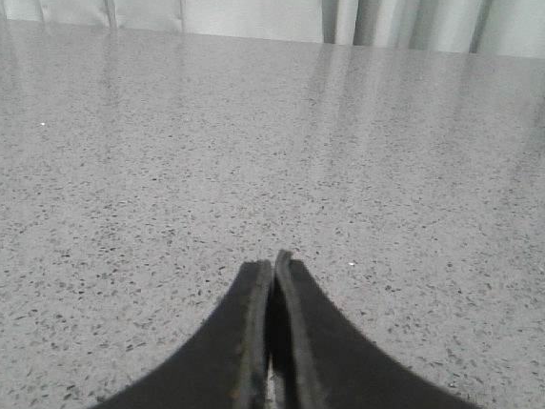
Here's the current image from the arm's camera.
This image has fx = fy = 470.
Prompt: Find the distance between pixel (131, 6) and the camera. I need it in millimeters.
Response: 610

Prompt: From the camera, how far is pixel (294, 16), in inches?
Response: 24.8

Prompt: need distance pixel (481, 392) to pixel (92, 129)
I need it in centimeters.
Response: 29.4

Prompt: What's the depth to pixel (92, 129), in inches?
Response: 13.5

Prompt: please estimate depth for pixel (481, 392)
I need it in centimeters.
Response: 17.5

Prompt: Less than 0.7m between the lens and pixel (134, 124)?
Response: Yes.

